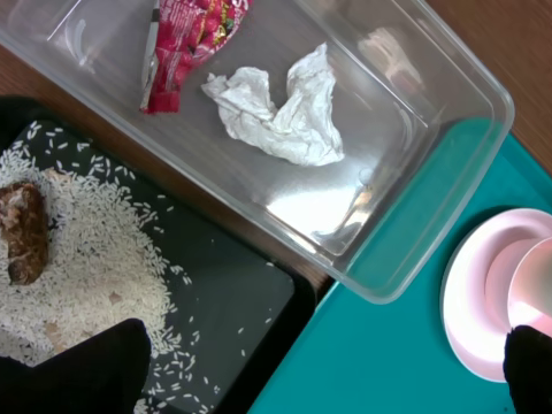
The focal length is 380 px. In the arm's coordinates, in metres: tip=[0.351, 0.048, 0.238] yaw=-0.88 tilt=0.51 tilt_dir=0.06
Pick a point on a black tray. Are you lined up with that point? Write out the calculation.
Black tray: at (244, 294)
Where the gripper would land: (241, 231)
Error right in the image ≈ 0.002 m
Error up in the image ≈ -0.055 m
Image right, in the arm's axes = (cos(yaw), sin(yaw)) = (cos(-0.88), sin(-0.88)) = (0.637, -0.771)
Image up, in the arm's axes = (-sin(yaw), cos(yaw)) = (0.771, 0.637)
Move = error right × image right + error up × image up = 0.002 × (0.637, -0.771) + (-0.055) × (0.771, 0.637) = (-0.041, -0.037) m
Target = tip + move = (0.351, 0.048) + (-0.041, -0.037) = (0.310, 0.011) m
Distance to move = √((-0.041)² + (-0.037)²) = 0.055 m
Lined up (within 0.02 m)? 0.055 ≥ 0.02, so no
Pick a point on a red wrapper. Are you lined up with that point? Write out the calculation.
Red wrapper: at (196, 24)
Where the gripper would land: (241, 231)
Error right in the image ≈ -0.035 m
Error up in the image ≈ 0.161 m
Image right, in the arm's axes = (cos(yaw), sin(yaw)) = (cos(-0.88), sin(-0.88)) = (0.637, -0.771)
Image up, in the arm's axes = (-sin(yaw), cos(yaw)) = (0.771, 0.637)
Move = error right × image right + error up × image up = -0.035 × (0.637, -0.771) + 0.161 × (0.771, 0.637) = (0.102, 0.130) m
Target = tip + move = (0.351, 0.048) + (0.102, 0.130) = (0.453, 0.178) m
Distance to move = √(0.102² + 0.130²) = 0.165 m
Lined up (within 0.02 m)? 0.165 ≥ 0.02, so no
